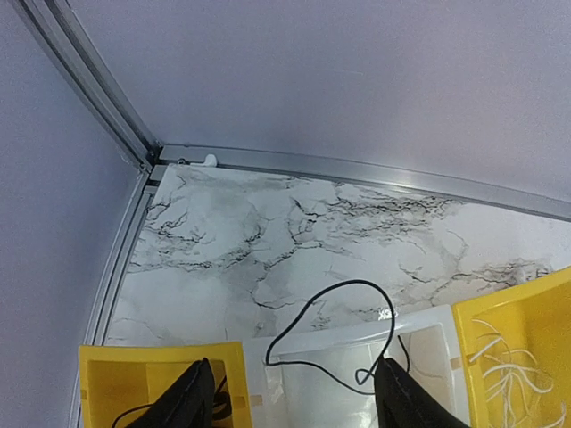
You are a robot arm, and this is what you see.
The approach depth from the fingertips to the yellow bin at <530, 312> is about 8.3 cm.
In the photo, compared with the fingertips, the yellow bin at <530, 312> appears higher.
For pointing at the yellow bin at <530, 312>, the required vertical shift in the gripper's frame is down.
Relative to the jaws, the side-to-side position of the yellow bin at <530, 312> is 20.6 cm right.
